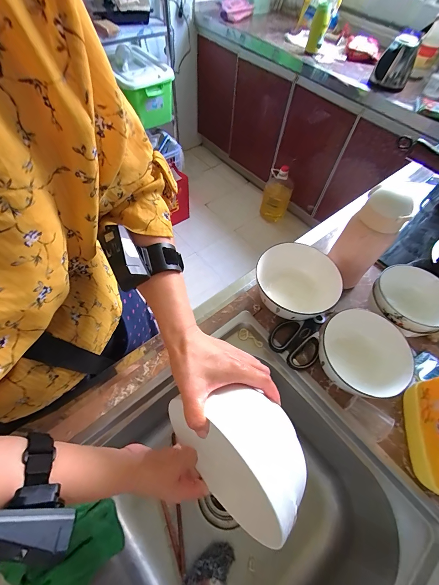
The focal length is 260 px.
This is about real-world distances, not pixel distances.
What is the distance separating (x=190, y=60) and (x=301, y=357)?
1.986 m

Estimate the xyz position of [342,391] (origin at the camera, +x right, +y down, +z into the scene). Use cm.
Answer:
(20.2, 16.4, 43.3)

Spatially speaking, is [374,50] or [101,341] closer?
[101,341]

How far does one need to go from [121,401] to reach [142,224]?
274 millimetres

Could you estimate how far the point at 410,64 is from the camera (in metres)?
1.073

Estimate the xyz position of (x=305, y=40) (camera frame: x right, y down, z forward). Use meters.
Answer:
(0.442, -1.294, 1.350)

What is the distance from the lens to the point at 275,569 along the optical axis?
438mm

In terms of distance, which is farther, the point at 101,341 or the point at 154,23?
the point at 154,23

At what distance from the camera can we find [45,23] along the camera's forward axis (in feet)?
0.490

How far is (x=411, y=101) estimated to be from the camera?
44.68 inches

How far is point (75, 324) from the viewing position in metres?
0.329

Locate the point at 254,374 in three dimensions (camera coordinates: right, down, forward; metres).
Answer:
(0.040, 0.092, 0.295)

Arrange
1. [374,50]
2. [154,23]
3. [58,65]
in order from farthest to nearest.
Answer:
[374,50]
[154,23]
[58,65]

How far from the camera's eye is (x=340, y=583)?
0.392 meters

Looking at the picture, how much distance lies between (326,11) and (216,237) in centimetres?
118.3

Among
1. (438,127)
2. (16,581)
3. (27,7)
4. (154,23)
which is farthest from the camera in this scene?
(154,23)

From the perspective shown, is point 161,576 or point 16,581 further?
point 161,576

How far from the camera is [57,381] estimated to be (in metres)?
0.340

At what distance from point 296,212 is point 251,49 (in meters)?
0.911

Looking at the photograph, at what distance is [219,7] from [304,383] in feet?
6.865

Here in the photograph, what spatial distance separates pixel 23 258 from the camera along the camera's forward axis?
20.1 cm

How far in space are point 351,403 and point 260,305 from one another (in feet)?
0.723

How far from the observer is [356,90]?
1136 mm
